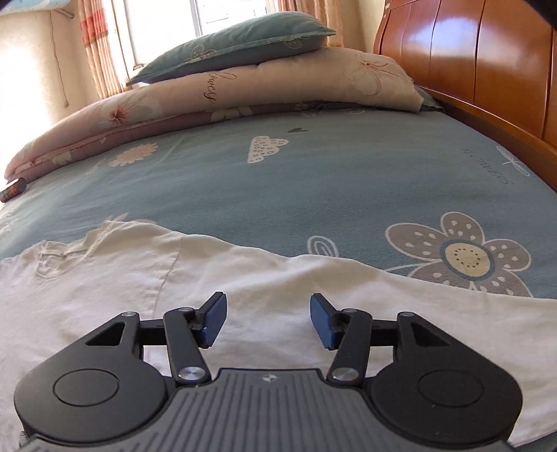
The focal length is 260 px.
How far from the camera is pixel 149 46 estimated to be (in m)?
1.793

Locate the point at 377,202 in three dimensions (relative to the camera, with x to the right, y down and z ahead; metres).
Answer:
(0.119, -0.040, 0.270)

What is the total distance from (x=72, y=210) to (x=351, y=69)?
2.456 feet

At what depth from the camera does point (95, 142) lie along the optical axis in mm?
735

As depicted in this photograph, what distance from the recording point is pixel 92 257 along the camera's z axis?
0.268 metres

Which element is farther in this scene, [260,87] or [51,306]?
[260,87]

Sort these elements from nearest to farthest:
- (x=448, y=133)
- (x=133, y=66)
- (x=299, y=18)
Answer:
(x=448, y=133) → (x=299, y=18) → (x=133, y=66)

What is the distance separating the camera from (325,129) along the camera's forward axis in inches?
19.41

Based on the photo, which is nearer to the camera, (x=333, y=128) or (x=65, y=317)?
(x=65, y=317)

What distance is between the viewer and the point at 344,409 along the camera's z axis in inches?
1.79

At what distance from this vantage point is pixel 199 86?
615 millimetres

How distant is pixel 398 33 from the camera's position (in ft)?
2.488

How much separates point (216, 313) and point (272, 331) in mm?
69

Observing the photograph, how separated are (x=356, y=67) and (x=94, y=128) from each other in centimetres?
86.3

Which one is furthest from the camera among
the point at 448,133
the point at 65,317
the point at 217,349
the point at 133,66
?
the point at 133,66

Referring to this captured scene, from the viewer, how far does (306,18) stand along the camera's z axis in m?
0.540

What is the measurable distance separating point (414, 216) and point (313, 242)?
0.388ft

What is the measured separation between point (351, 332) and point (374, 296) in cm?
11.0

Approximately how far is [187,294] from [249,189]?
0.567 ft

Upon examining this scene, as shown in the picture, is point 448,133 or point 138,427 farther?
point 448,133

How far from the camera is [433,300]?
6.30 inches

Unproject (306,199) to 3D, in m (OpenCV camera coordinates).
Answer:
(0.042, -0.044, 0.291)

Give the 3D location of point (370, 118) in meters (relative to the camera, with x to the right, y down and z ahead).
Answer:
(0.240, -0.287, 0.537)
